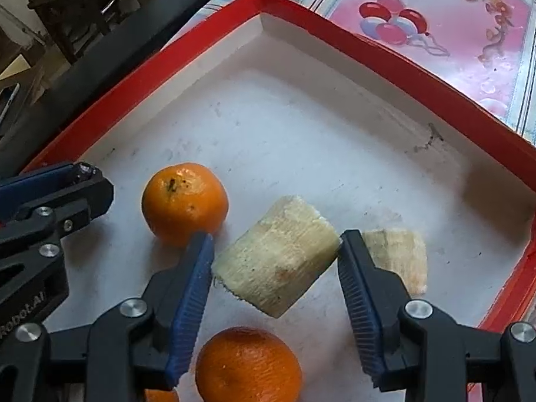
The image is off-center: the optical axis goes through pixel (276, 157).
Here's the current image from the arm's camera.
1. Using a camera-centered coordinate system with x right, y down, z forward, where is the pale sugarcane chunk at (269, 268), in metres?
(-0.001, 0.035, 0.102)
